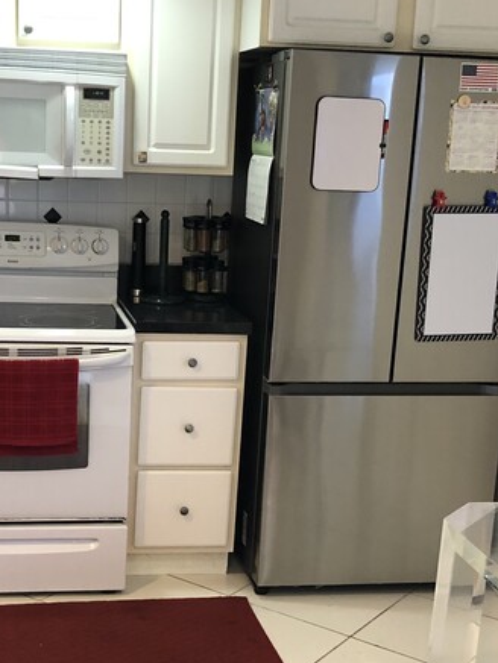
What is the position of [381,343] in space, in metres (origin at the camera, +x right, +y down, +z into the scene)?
(0.42, 0.04, 3.48)

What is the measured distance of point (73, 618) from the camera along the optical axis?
10.9 feet

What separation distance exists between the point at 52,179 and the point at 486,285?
155 cm

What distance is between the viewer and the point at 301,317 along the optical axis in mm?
3421

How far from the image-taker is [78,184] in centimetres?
391

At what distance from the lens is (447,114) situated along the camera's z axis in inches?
134

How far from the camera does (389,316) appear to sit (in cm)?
347

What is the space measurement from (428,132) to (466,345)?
685 millimetres

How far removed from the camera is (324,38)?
345 cm

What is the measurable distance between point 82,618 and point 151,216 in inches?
59.3

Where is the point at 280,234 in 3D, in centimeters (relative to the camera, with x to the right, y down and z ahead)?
(9, -29, 336)

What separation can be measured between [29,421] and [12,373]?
154mm

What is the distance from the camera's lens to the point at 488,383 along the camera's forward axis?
361cm

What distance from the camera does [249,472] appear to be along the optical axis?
3653 millimetres

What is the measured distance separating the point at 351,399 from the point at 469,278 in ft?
1.75

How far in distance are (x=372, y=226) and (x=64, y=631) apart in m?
1.57

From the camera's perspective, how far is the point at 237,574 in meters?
3.78

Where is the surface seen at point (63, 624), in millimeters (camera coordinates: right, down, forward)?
(-577, 911, 3269)
